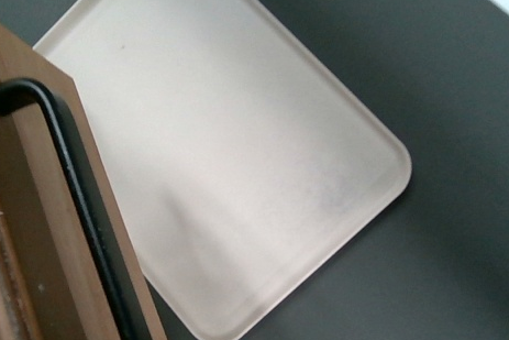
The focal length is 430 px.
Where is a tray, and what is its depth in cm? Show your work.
Pixel: (249, 165)
Endpoints: (80, 0), (320, 264)
Size in the image = sqrt((320 - 80)^2 + (264 - 0)^2) = 357 px
Physical size ≈ 37.8 cm
Distance = focal length * physical size / size in the image = 430 * 37.8 / 357 = 45.5 cm
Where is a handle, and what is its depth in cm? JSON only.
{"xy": [17, 94], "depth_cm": 18.1}
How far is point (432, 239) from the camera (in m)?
0.391
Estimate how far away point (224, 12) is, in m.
0.432
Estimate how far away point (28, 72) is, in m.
0.229
